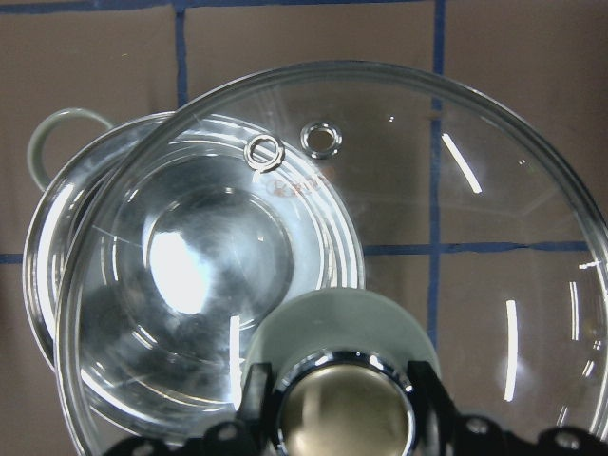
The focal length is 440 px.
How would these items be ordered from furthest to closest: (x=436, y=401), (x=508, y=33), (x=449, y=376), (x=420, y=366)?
(x=449, y=376) → (x=508, y=33) → (x=420, y=366) → (x=436, y=401)

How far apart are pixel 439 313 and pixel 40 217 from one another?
1.176ft

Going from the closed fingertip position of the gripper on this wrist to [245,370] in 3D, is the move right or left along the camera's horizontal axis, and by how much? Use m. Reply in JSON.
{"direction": "left", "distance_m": 0.034}

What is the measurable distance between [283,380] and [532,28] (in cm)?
41.8

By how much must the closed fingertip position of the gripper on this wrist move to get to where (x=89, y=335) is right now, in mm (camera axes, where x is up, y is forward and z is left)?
(7, 51, 117)

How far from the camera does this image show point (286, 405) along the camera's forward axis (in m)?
0.133

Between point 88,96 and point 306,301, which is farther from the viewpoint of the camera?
point 88,96

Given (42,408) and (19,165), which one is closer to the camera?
(19,165)

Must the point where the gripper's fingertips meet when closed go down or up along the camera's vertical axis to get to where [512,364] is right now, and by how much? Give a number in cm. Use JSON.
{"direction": "down", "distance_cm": 8.2}

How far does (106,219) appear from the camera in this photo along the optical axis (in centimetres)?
20.6

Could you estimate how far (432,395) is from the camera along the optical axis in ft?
0.425

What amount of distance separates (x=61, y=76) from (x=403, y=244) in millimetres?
367

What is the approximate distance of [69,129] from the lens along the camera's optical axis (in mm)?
422

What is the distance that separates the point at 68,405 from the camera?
18.2 cm

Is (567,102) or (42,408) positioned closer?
(567,102)

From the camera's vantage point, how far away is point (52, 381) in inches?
17.81

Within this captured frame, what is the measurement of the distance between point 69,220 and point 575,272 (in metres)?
0.452

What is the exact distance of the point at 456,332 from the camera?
0.444 meters

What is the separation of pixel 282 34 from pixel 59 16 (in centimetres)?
21.1

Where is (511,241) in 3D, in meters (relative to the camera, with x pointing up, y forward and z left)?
(-0.016, 0.432, -0.199)

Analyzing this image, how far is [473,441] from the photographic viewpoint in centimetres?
10.4

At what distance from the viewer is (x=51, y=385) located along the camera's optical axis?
0.453 metres

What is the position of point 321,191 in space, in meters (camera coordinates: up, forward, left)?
(0.023, 0.297, -0.008)

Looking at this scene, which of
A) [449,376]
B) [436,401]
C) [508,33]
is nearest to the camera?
[436,401]

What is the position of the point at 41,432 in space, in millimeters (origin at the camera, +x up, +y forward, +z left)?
(-219, 458, 282)

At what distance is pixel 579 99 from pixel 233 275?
1.186 ft

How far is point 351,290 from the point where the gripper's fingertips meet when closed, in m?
0.036
